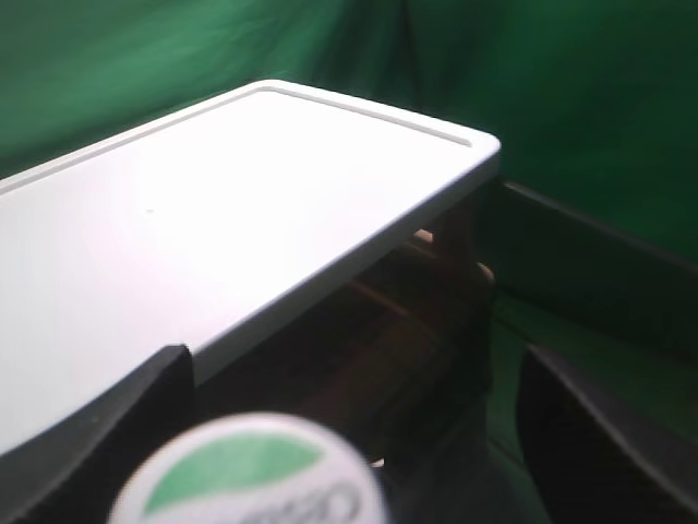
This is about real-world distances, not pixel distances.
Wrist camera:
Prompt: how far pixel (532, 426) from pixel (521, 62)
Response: Roughly 460 mm in a straight line.

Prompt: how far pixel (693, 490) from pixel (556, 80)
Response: Roughly 468 mm in a straight line.

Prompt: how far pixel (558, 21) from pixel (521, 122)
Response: Roughly 97 mm in a straight line.

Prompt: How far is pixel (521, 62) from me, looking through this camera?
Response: I'd estimate 494 mm.

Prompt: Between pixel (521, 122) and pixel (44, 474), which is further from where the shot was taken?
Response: Pixel (521, 122) is further away.

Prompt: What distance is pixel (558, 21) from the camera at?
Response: Close to 453 mm.

